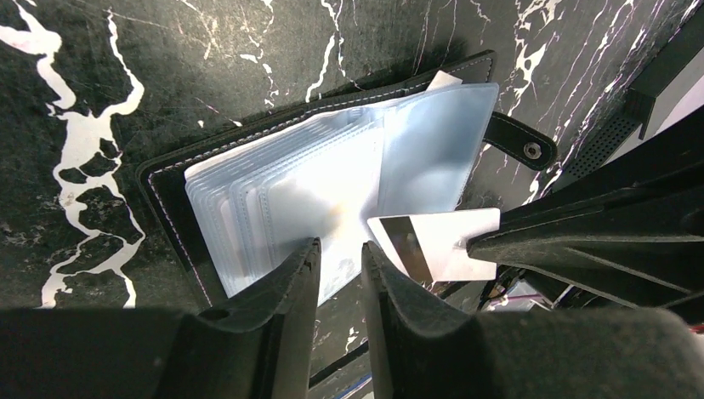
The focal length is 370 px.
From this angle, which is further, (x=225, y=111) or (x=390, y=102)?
(x=390, y=102)

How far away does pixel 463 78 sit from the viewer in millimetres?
174

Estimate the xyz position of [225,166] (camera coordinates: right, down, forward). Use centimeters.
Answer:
(-4.0, -1.0, 11.5)

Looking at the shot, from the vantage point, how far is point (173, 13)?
90 mm

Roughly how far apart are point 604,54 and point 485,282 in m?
0.294

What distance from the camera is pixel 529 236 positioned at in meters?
0.149

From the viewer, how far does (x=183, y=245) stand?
0.430 feet

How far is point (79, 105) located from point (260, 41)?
0.168ft

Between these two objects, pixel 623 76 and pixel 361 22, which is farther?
pixel 623 76

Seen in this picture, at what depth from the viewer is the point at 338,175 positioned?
137 mm

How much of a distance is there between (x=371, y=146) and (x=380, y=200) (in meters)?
0.035

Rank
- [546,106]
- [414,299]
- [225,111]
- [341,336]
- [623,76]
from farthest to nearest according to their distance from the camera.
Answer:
[623,76] > [341,336] > [546,106] > [225,111] > [414,299]

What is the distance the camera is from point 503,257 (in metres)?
0.164

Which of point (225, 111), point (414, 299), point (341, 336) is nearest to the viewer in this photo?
point (414, 299)

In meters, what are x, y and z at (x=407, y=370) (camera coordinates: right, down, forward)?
(0.008, 0.025, 0.053)

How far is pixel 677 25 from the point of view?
0.335 m

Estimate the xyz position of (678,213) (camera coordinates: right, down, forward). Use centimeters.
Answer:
(10.3, 0.5, 11.7)

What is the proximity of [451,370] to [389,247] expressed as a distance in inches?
5.38

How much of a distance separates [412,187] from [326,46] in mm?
85

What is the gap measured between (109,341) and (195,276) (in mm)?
123

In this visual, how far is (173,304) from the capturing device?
0.151 meters

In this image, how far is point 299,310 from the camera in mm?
95

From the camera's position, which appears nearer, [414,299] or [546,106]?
[414,299]
